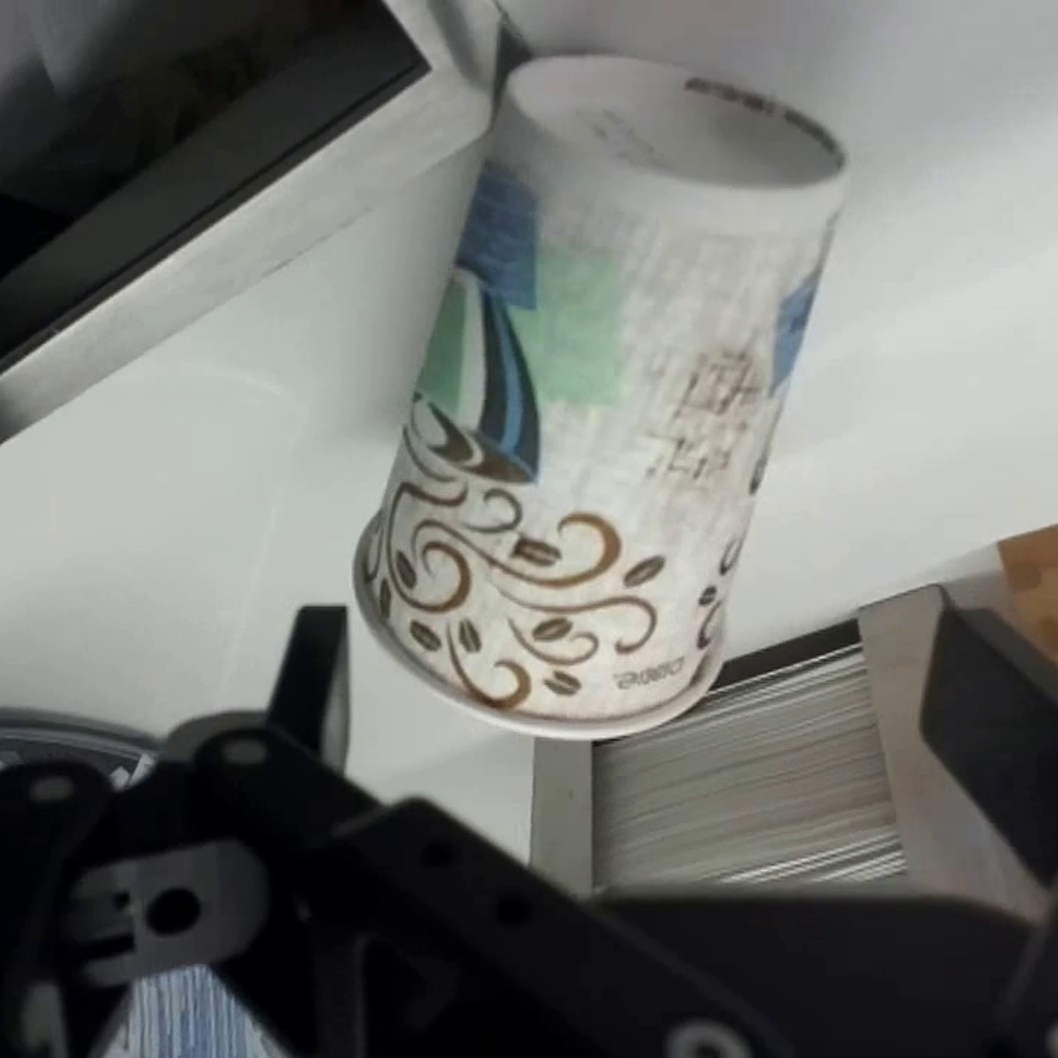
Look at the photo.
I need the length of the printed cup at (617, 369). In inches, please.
~4.9 inches
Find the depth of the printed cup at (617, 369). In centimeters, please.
~17.4 centimeters
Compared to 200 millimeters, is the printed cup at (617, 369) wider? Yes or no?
no
